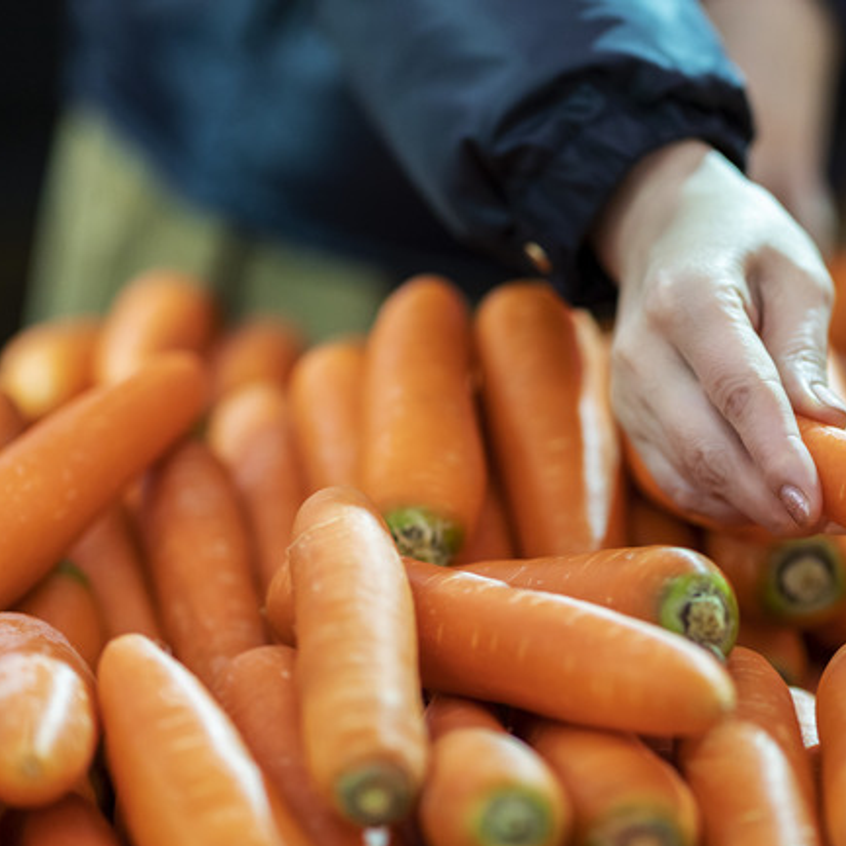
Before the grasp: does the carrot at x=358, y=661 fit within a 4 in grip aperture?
yes
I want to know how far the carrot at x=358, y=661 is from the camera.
27.9 in
